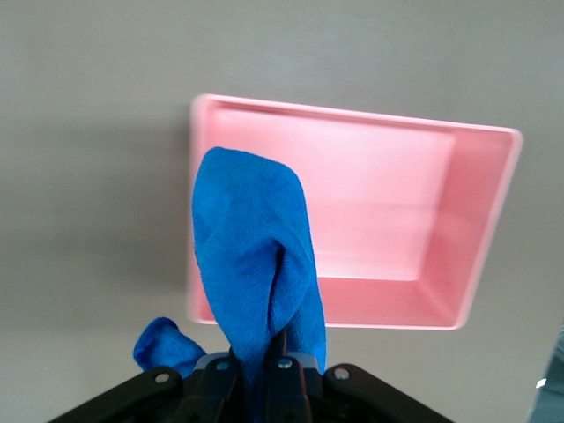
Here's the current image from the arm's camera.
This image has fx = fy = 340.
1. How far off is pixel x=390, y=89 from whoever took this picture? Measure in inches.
Somewhere near 15.7 in.
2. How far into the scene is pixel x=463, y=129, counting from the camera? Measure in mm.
I'd estimate 391 mm.
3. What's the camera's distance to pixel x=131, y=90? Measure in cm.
37.4 cm.
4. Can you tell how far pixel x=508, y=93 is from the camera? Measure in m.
Pixel x=508, y=93 sits about 0.413 m away.
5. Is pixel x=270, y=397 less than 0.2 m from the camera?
Yes.
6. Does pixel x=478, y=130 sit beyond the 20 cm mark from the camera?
Yes.
